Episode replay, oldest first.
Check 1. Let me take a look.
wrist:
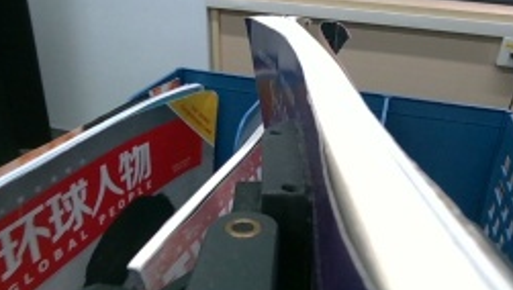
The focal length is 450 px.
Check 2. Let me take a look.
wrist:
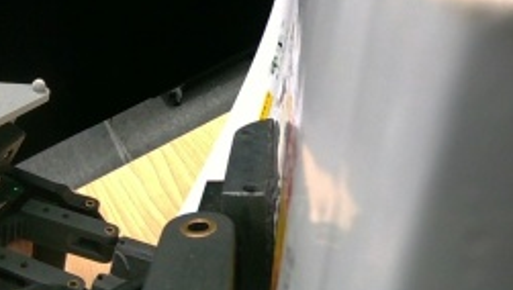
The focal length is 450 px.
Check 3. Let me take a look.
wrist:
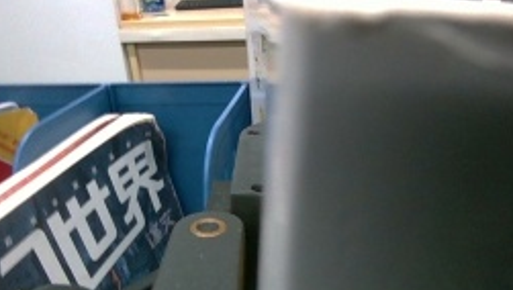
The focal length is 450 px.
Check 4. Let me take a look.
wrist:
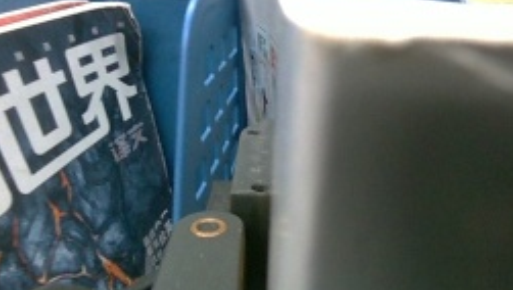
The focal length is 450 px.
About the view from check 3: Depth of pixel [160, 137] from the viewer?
roughly 10.0 inches

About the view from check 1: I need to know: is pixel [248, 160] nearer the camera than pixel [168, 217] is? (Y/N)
Y

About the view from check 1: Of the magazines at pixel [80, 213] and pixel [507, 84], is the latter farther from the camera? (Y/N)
Y

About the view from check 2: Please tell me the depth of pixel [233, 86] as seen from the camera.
roughly 64.7 inches

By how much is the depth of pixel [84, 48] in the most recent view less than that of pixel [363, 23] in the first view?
45.9 inches

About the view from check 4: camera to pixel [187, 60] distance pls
roughly 5.2 inches

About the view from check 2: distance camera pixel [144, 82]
roughly 56.0 inches

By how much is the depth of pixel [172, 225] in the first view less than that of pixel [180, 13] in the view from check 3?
50.8 inches

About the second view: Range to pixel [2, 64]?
roughly 46.0 inches

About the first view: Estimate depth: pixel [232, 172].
roughly 9.8 inches

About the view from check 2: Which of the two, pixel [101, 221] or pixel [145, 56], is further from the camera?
pixel [145, 56]

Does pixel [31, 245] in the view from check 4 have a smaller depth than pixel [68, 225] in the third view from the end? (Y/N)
Y

